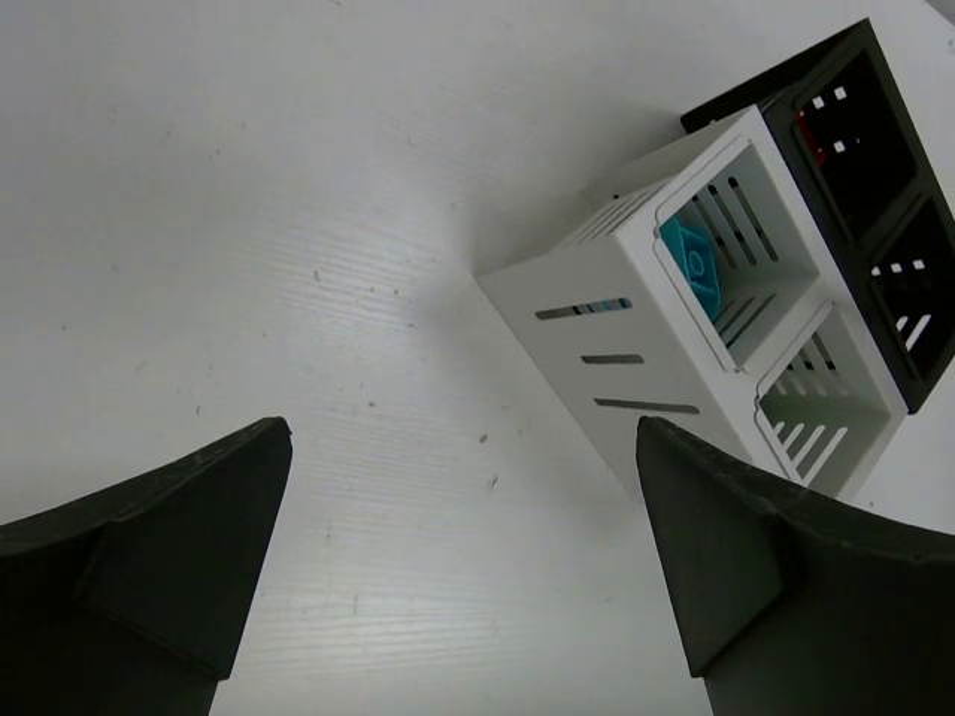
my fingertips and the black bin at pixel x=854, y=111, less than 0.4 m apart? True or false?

True.

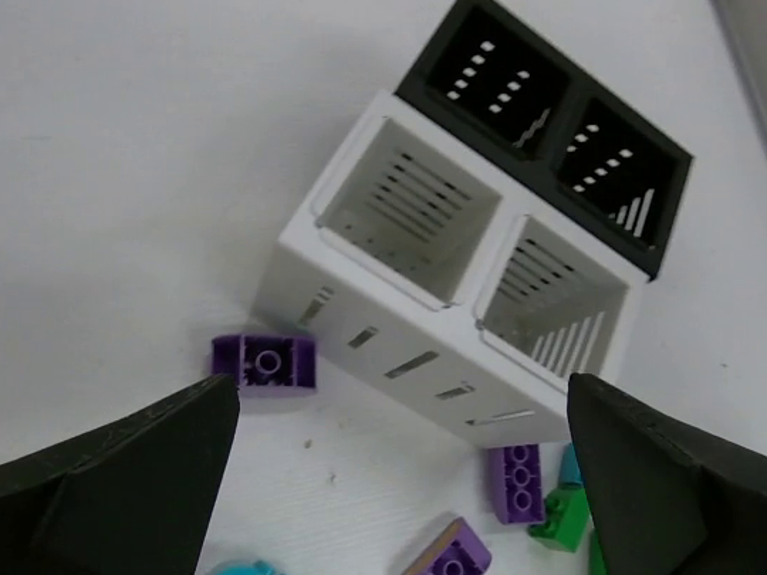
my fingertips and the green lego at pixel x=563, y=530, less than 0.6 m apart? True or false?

True.

